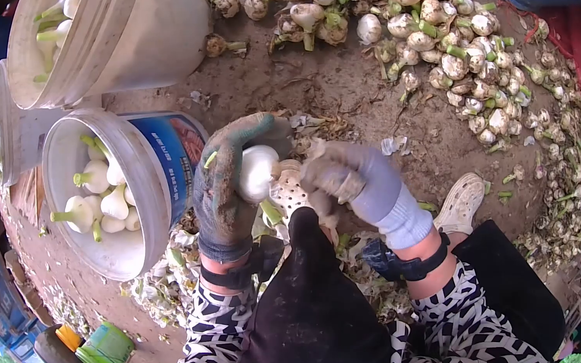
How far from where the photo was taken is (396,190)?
0.209 metres

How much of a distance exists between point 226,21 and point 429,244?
557 millimetres

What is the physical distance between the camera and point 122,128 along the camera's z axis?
251 mm

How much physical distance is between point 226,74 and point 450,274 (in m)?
0.549

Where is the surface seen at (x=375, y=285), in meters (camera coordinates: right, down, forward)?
(0.225, 0.279, 0.569)

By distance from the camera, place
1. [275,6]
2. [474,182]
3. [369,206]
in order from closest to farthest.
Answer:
[369,206]
[275,6]
[474,182]

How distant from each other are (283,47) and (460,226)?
57.4 centimetres

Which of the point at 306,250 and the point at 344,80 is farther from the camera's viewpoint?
the point at 344,80

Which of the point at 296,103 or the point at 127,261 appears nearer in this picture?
the point at 127,261

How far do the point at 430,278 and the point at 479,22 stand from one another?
20.57 inches

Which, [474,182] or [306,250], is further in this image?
[474,182]

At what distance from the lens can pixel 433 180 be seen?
20.82 inches

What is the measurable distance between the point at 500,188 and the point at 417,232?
594 mm

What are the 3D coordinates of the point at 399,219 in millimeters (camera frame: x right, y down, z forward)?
(104, 37, 211)

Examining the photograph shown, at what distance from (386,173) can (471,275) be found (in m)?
0.198

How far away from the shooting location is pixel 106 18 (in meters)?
0.162

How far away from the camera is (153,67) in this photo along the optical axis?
13.26 inches

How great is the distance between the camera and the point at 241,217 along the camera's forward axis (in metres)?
0.222

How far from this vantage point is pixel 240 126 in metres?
0.194

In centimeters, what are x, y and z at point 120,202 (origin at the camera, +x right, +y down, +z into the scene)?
(-30.8, 4.4, 35.4)

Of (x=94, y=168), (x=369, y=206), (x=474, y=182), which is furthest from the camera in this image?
(x=474, y=182)

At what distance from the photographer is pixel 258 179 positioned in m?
0.205

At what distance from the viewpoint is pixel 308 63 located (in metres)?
0.455
